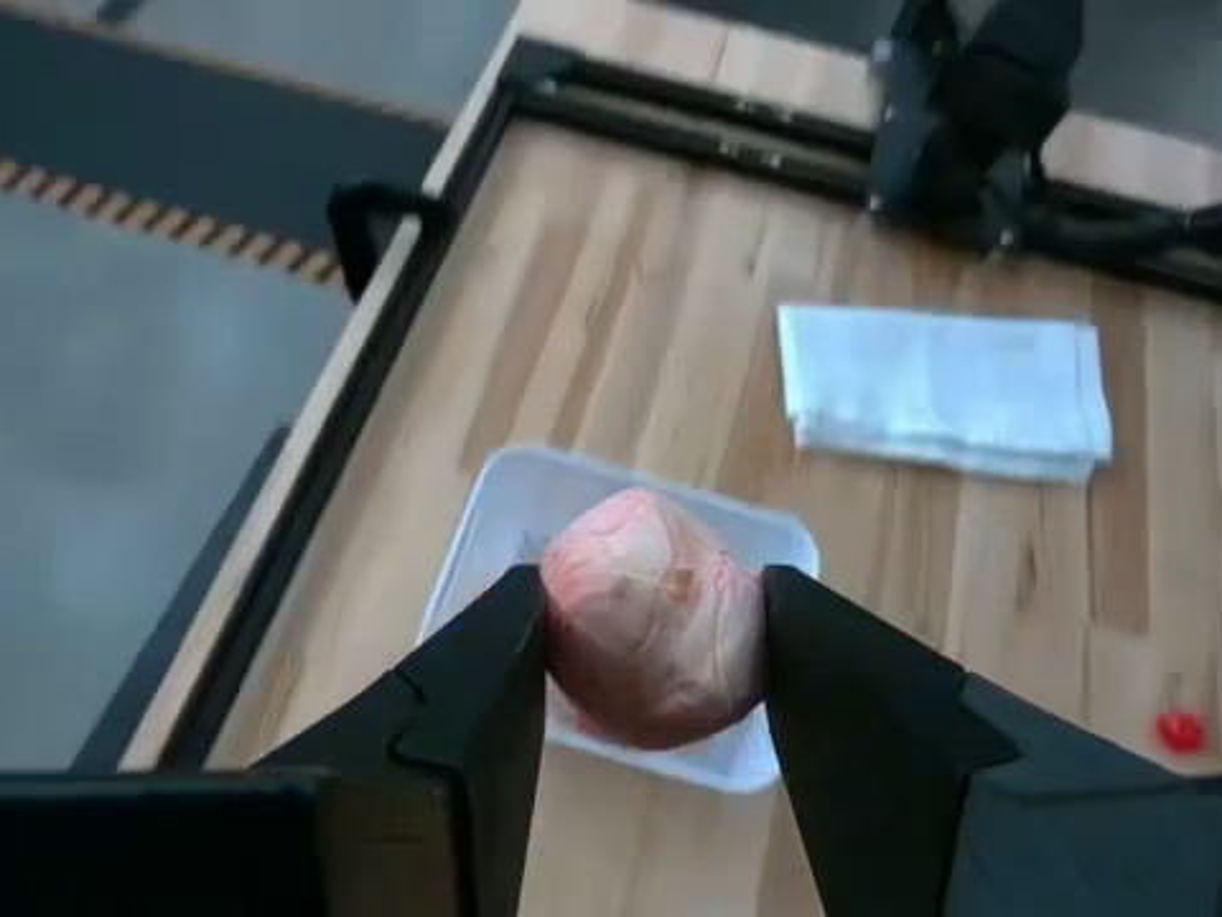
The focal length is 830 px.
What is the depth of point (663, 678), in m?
0.095
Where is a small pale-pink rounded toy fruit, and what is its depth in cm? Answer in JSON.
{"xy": [655, 615], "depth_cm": 9.5}
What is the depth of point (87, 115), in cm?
183.5
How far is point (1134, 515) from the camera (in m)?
0.571
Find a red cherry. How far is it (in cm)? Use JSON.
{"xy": [1182, 729], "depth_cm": 49.6}
